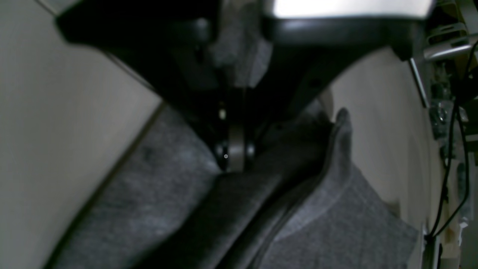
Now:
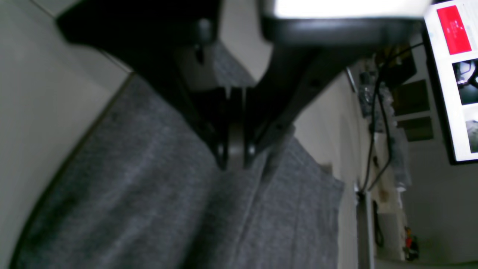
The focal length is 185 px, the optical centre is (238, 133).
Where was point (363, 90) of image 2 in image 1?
[435, 106]
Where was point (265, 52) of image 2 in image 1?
hidden
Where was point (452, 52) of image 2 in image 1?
out of view
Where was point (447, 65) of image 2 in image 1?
out of view
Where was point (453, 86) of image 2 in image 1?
out of view
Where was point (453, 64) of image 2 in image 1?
out of view
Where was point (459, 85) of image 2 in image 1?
out of view
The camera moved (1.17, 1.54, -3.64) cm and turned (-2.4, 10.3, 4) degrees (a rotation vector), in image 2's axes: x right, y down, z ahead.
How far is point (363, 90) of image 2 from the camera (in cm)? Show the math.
In image 1: (435, 106)
Lens distortion: too large to triangulate
Estimated depth ≈ 82.6 cm
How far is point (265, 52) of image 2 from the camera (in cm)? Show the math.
In image 1: hidden, so can't triangulate
Estimated depth ≈ 27.6 cm
